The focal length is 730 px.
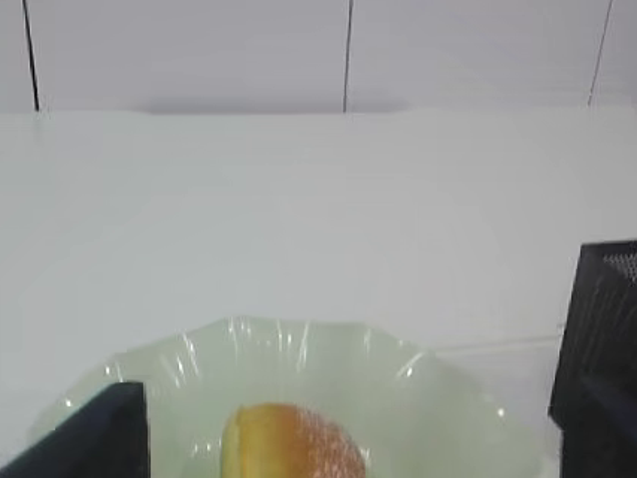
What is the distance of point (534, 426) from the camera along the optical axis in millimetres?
425

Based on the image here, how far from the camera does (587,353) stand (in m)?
0.394

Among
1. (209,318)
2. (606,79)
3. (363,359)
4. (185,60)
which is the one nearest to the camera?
(363,359)

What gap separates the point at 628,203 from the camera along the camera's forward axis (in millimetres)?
766

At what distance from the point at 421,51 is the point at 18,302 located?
70.3 cm

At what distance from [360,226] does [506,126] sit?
0.442m

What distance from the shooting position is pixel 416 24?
3.361ft

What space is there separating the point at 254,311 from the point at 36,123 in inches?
20.83

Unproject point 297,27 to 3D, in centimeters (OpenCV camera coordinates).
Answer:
(-2.8, -28.3, 98.7)

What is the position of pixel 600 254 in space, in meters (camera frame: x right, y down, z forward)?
(0.152, 0.008, 0.392)

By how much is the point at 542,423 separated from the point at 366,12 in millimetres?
709

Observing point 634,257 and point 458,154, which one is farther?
point 458,154

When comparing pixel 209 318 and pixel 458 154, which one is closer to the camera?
pixel 209 318

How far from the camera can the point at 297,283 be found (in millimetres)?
570

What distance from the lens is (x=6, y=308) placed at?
0.516 m

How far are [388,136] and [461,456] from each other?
0.648 m

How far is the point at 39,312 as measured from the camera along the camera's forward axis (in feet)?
1.688

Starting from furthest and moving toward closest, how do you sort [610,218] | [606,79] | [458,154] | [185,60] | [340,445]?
[606,79], [185,60], [458,154], [610,218], [340,445]

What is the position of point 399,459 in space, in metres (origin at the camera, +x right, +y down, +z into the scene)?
(0.041, 0.113, 0.376)

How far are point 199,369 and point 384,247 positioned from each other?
11.06 inches

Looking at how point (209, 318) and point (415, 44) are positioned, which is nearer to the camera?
point (209, 318)

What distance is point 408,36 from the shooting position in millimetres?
1029

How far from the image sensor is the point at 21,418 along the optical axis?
41.3 centimetres
